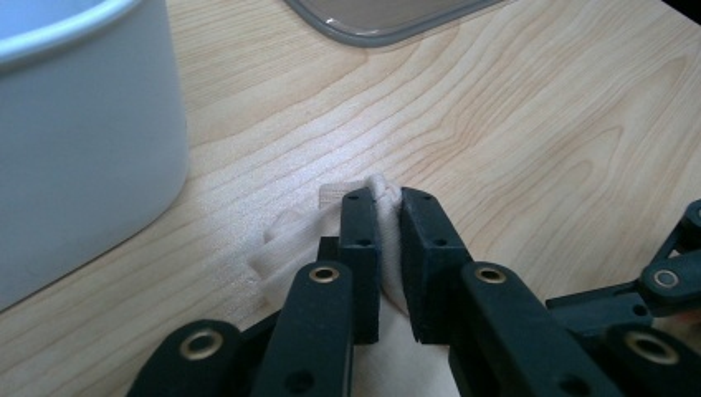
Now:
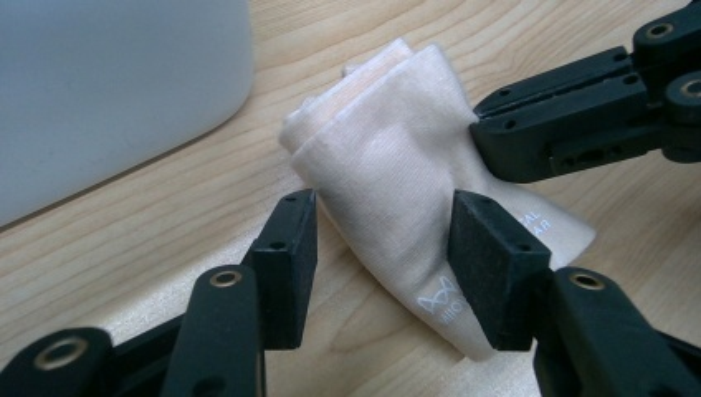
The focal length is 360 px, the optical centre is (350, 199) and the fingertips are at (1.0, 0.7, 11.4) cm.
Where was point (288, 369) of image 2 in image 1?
out of view
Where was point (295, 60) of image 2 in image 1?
[234, 132]
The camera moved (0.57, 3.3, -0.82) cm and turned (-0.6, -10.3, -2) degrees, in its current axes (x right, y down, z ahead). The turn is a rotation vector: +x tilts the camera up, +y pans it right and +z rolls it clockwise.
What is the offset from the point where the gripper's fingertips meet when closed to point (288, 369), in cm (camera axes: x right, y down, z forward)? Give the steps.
Same point in image 1: out of view, so can't triangulate
Estimated depth: about 10.2 cm
Right of the camera = (x - centre x) * depth / focal length = (288 - 350) * 10.2 / 360 = -1.8 cm
Down from the camera = (y - centre y) * depth / focal length = (369 - 199) * 10.2 / 360 = 4.8 cm
From the fingertips = (right, down, depth) - fingertips = (-1.8, 4.8, 10.2) - (1.0, 0.7, 11.4) = (-2.8, 4.1, -1.2) cm
Between the fingers? no
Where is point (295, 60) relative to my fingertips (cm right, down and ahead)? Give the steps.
Same point in image 1: (234, 132)
Lens distortion: small
Without the rotation = (234, 132) rotated by (0.6, 10.3, 2) degrees = (304, 128)
Disparity in y = 128 - 60 = 68 px
Pixels from centre = 128 - 199 = -71 px
Depth = (focal length * move down - pixels from centre * move ahead) / disparity = (360 * 3.3 - (-71) * (-0.82)) / 68 = (1188 - 58.22) / 68 = 1129.78 / 68 = 16.6 cm
Right of the camera = (x - centre x) * depth / focal length = (295 - 350) * 16.6 / 360 = -2.5 cm
Down from the camera = (y - centre y) * depth / focal length = (60 - 199) * 16.6 / 360 = -6.4 cm
From the fingertips = (right, down, depth) - fingertips = (-2.5, -6.4, 16.6) - (1.0, 0.7, 11.4) = (-3.5, -7.1, 5.2) cm
Between the fingers? no
